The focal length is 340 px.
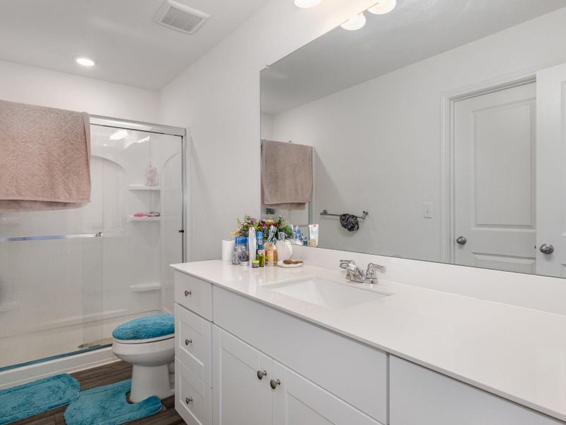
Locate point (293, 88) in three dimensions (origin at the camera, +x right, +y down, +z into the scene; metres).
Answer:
(0.06, -0.70, 1.89)

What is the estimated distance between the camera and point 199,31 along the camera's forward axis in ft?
7.88

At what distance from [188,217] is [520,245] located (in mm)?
2535

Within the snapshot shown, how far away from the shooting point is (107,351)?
2675 millimetres

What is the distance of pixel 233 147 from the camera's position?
242cm

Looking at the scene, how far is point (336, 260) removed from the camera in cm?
168

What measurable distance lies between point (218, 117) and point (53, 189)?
1240 millimetres

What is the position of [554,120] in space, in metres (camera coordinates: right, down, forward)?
(0.80, -0.27, 0.96)

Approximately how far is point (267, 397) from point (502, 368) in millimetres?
784

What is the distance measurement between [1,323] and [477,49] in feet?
10.9

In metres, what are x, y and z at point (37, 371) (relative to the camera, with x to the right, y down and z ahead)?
(-1.73, 1.12, 2.44)

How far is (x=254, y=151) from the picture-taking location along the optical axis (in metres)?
2.19

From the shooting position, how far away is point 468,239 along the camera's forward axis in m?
1.16

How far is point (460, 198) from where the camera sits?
46.5 inches

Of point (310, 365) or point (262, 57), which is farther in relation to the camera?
point (262, 57)

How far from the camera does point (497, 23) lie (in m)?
1.08

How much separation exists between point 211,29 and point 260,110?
77 centimetres

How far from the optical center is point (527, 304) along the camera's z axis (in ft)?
3.31

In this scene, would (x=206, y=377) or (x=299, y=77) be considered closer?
(x=206, y=377)

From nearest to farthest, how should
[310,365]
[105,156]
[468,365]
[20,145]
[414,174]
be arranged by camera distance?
[468,365] < [310,365] < [414,174] < [20,145] < [105,156]

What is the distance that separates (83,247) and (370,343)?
2577 mm

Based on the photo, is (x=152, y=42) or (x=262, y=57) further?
(x=152, y=42)

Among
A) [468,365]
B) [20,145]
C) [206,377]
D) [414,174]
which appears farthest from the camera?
[20,145]
